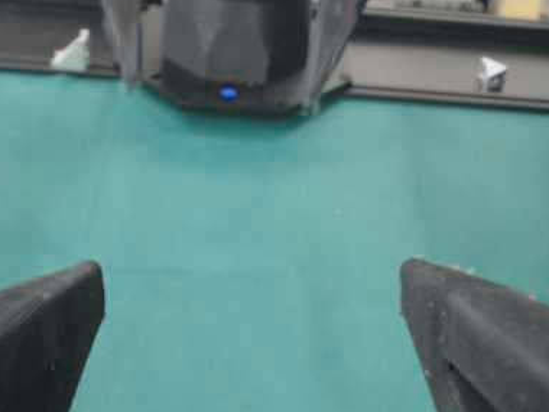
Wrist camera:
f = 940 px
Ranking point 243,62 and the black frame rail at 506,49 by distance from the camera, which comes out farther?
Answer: The black frame rail at 506,49
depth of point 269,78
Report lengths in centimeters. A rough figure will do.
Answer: 75 cm
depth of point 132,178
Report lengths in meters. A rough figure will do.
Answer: 0.66 m
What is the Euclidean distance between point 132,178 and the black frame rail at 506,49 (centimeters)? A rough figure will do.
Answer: 39 cm
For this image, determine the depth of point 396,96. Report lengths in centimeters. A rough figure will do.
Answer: 77 cm
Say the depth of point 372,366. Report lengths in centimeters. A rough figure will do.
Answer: 53 cm
